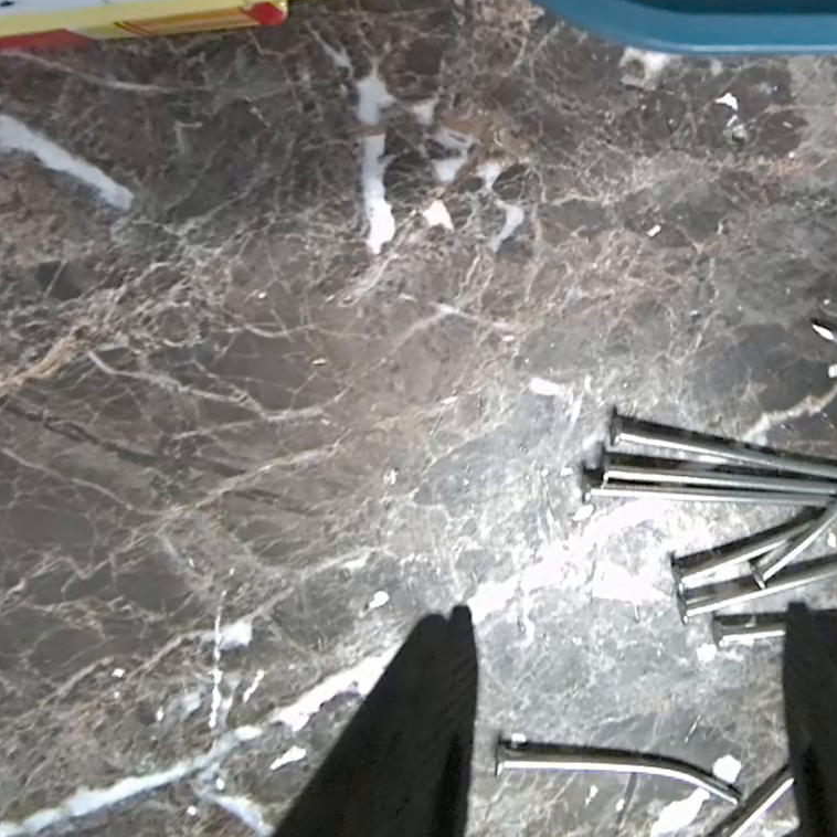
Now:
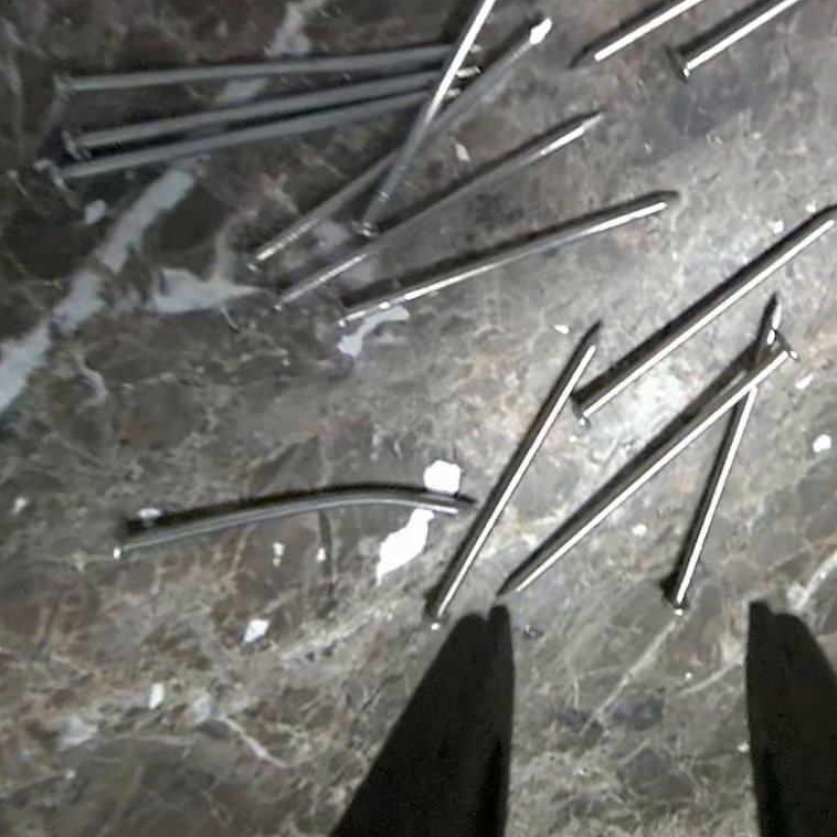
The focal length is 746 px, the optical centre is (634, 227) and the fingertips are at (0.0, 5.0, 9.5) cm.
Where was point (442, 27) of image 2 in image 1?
out of view
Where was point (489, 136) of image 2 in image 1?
out of view
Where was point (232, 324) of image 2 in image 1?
[636, 615]
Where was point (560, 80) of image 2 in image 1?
out of view
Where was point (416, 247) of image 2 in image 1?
[777, 597]
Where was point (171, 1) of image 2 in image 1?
[693, 391]
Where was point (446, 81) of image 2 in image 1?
out of view
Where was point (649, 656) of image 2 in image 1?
out of view
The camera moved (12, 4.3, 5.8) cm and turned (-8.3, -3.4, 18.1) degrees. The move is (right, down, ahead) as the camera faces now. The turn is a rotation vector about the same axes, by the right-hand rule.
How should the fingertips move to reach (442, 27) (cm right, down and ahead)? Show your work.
Match in image 1: out of view, so can't triangulate
Depth ~ 14.6 cm
Right of the camera ~ -3.8 cm
Down from the camera ~ -3.7 cm
From the fingertips = (right, down, depth) - fingertips = (-3.8, -3.7, 14.6) - (0.0, 5.0, 9.5) = (-3.8, -8.7, 5.1) cm
If I closed now, would that point be between the fingertips? no
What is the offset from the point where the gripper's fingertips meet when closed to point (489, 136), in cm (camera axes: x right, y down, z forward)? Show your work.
Match in image 1: out of view, so can't triangulate
Depth ~ 15.2 cm
Right of the camera ~ -2.9 cm
Down from the camera ~ -1.7 cm
From the fingertips = (right, down, depth) - fingertips = (-2.9, -1.7, 15.2) - (0.0, 5.0, 9.5) = (-2.9, -6.7, 5.7) cm
If I closed now, would that point be between the fingertips? no
